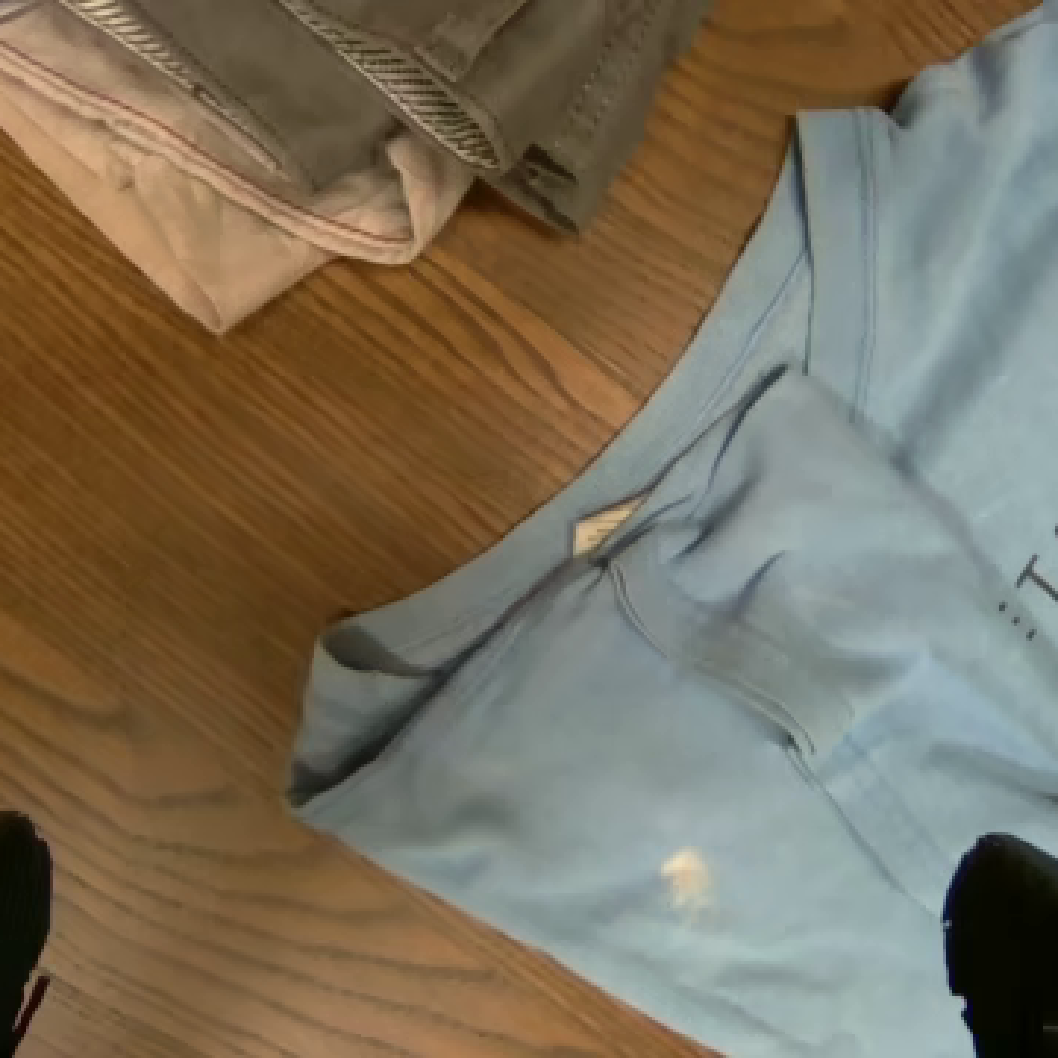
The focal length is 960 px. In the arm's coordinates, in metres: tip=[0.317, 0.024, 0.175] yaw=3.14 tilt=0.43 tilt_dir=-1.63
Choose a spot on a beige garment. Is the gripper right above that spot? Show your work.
Beige garment: at (180, 189)
Spot straight below the gripper: (485, 630)
Offset right in the image ≈ -0.080 m
Offset up in the image ≈ 0.117 m
Image right, in the arm's axes = (cos(yaw), sin(yaw)) = (cos(3.14), sin(3.14)) = (-1.000, 0.002)
Image up, in the arm's axes = (-sin(yaw), cos(yaw)) = (-0.002, -1.000)
Move = offset right · image right + offset up · image up = -0.080 · (-1.000, 0.002) + 0.117 · (-0.002, -1.000) = (0.080, -0.117) m
Target = tip + move = (0.317, 0.024) + (0.080, -0.117) = (0.397, -0.093) m
Distance to move = √(0.080² + (-0.117)²) = 0.142 m
Lined up (within 0.02 m)? 0.142 ≥ 0.02, so no
